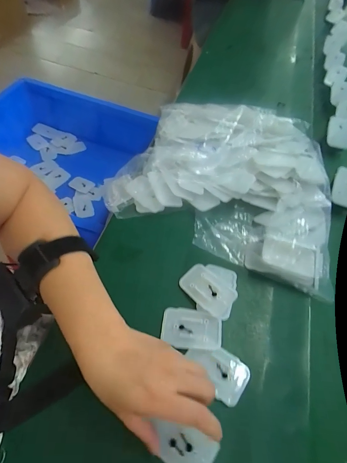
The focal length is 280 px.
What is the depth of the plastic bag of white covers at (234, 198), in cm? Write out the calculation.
Edge pixels: (104, 181), (329, 272)
Physical size ≈ 37.7 cm
Size in the image = √((329 - 104)² + (272 - 181)²) = 243 px
Distance = focal length · physical size / size in the image = 280 · 37.7 / 243 = 43.4 cm
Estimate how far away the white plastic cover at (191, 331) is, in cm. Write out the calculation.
Edge pixels: (161, 329), (221, 329)
Physical size ≈ 7.2 cm
Size in the image = 221 - 161 = 60 px
Distance = focal length · physical size / size in the image = 280 · 7.2 / 60 = 33.6 cm
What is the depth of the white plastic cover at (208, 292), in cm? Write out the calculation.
Edge pixels: (181, 276), (236, 299)
Physical size ≈ 7.5 cm
Size in the image = √((236 - 181)² + (299 - 276)²) = 60 px
Distance = focal length · physical size / size in the image = 280 · 7.5 / 60 = 35.0 cm
